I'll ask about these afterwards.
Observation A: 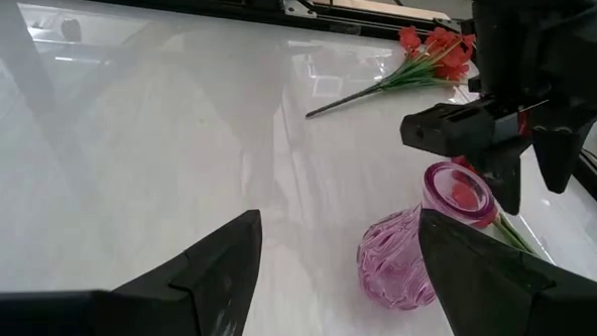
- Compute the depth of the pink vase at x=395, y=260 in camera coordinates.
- approx. 0.201m
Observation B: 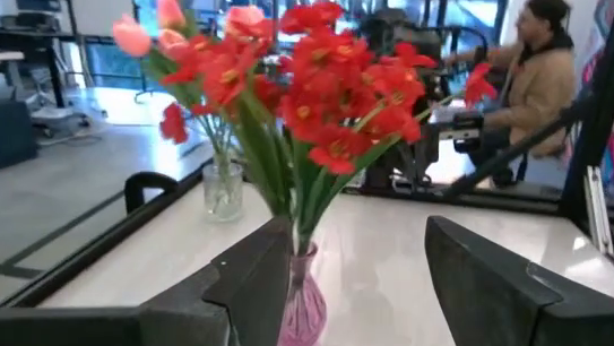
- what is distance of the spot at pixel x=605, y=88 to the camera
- approx. 0.573m
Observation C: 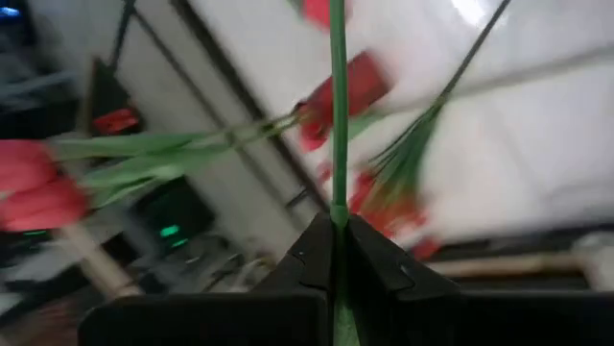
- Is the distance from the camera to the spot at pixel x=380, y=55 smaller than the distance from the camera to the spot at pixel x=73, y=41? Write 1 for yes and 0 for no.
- 1
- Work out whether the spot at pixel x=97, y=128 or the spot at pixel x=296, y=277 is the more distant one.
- the spot at pixel x=97, y=128
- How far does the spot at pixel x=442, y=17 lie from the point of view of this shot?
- approx. 0.274m
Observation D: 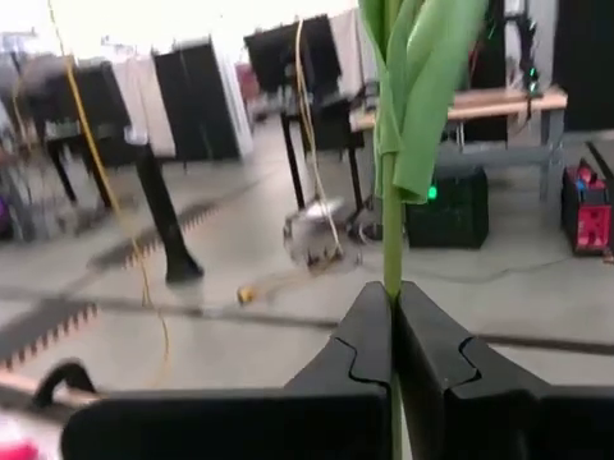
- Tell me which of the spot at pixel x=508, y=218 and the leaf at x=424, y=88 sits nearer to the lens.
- the leaf at x=424, y=88
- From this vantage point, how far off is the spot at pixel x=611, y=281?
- approx. 1.933m
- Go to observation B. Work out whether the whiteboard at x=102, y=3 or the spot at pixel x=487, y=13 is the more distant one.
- the whiteboard at x=102, y=3
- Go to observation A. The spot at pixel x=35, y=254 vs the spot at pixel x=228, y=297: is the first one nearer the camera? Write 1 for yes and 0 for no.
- 0
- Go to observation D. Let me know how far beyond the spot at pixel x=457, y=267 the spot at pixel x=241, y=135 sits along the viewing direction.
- approx. 3.454m
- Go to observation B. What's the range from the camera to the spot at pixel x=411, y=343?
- approx. 0.383m
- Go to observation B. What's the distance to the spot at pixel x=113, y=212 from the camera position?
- approx. 2.441m
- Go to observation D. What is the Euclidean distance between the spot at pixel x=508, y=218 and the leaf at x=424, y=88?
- approx. 3.100m
